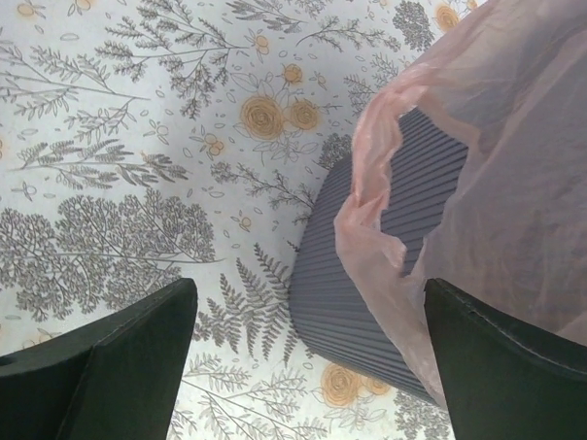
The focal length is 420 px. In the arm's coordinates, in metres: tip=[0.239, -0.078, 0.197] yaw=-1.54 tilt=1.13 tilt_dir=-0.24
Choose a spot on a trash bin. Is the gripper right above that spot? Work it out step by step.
Trash bin: pixel (335, 324)
Going straight down, the gripper lands at: (194, 295)
Error right in the image ≈ 0.077 m
Error up in the image ≈ -0.019 m
Image right, in the arm's axes = (cos(yaw), sin(yaw)) = (cos(-1.54), sin(-1.54)) = (0.031, -1.000)
Image up, in the arm's axes = (-sin(yaw), cos(yaw)) = (1.000, 0.031)
Move = error right × image right + error up × image up = 0.077 × (0.031, -1.000) + (-0.019) × (1.000, 0.031) = (-0.017, -0.078) m
New position = tip + move = (0.239, -0.078) + (-0.017, -0.078) = (0.222, -0.156) m
Distance to move = √((-0.017)² + (-0.078)²) = 0.080 m
Lined up (within 0.02 m)? 0.080 ≥ 0.02, so no
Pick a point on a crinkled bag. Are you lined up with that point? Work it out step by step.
Crinkled bag: pixel (572, 80)
Going straight down, the gripper lands at: (194, 295)
Error right in the image ≈ 0.058 m
Error up in the image ≈ 0.062 m
Image right, in the arm's axes = (cos(yaw), sin(yaw)) = (cos(-1.54), sin(-1.54)) = (0.031, -1.000)
Image up, in the arm's axes = (-sin(yaw), cos(yaw)) = (1.000, 0.031)
Move = error right × image right + error up × image up = 0.058 × (0.031, -1.000) + 0.062 × (1.000, 0.031) = (0.064, -0.056) m
New position = tip + move = (0.239, -0.078) + (0.064, -0.056) = (0.303, -0.134) m
Distance to move = √(0.064² + (-0.056)²) = 0.085 m
Lined up (within 0.02 m)? 0.085 ≥ 0.02, so no
